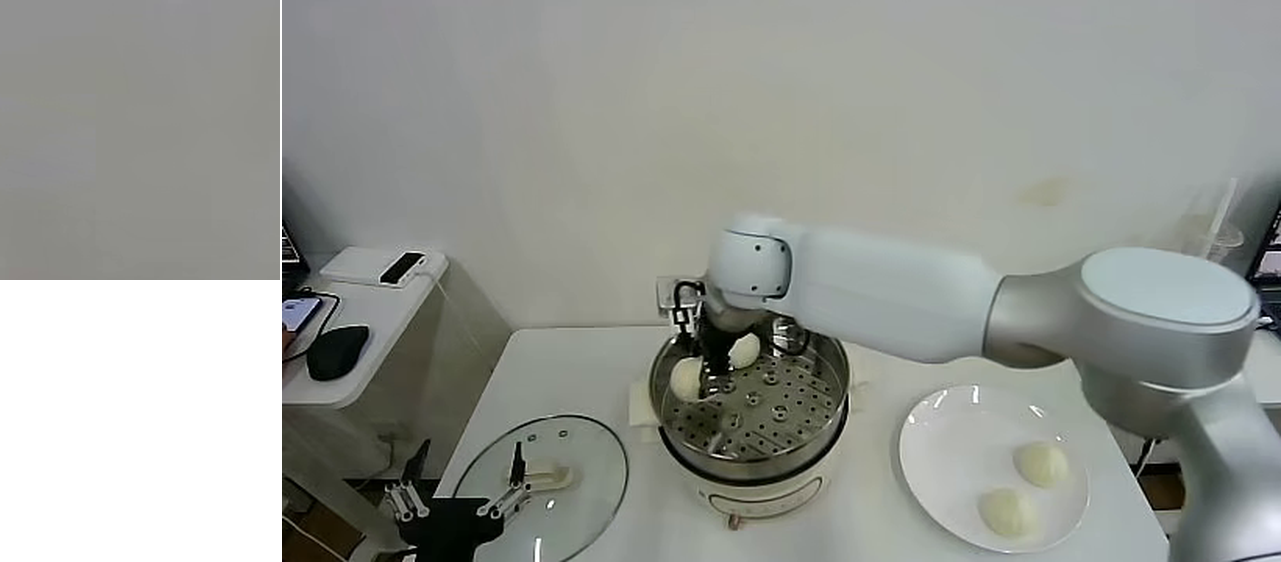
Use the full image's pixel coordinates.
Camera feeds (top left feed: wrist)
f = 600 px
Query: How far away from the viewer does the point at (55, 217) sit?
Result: 72.3 centimetres
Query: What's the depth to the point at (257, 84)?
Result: 66.9 centimetres
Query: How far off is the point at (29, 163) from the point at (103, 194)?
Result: 9.8 centimetres
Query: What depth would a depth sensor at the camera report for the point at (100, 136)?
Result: 70.2 centimetres
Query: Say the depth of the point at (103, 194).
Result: 71.1 centimetres
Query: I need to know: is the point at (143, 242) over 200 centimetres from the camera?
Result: no
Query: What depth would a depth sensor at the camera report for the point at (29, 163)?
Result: 71.8 centimetres
